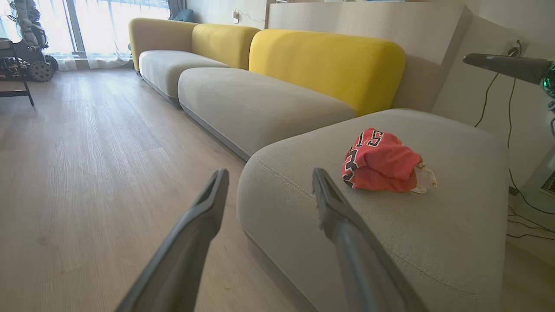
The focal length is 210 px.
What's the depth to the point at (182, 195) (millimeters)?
859 mm.
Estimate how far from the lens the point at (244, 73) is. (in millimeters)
It's about 1427 mm away.
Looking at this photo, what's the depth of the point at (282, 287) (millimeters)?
Looks like 580 mm.
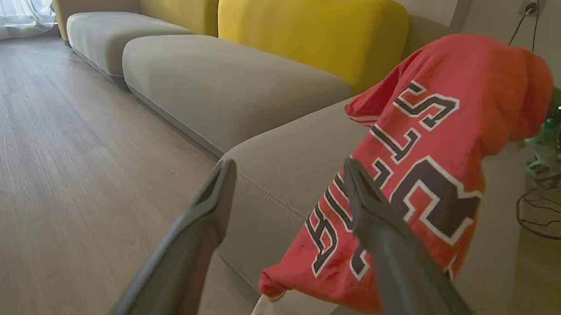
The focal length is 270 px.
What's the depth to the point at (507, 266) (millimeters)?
390 mm.
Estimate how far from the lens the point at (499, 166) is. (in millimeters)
It's about 573 mm away.
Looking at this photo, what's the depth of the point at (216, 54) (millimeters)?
Looks like 1156 mm.
